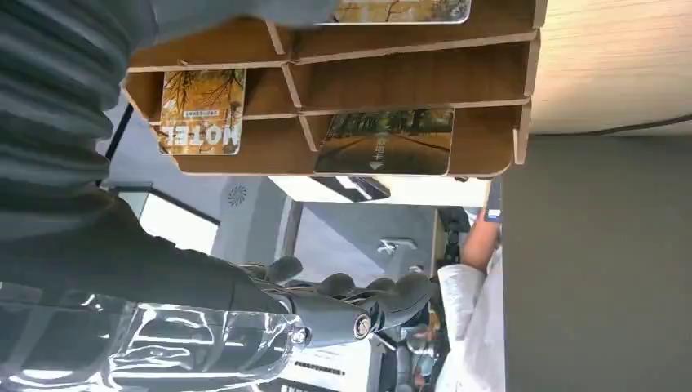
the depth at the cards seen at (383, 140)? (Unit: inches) 5.6 in.
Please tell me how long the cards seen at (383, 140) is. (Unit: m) 0.053 m.
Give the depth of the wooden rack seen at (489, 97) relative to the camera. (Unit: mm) 139 mm.
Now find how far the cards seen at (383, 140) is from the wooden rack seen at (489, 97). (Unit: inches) 1.8 in.
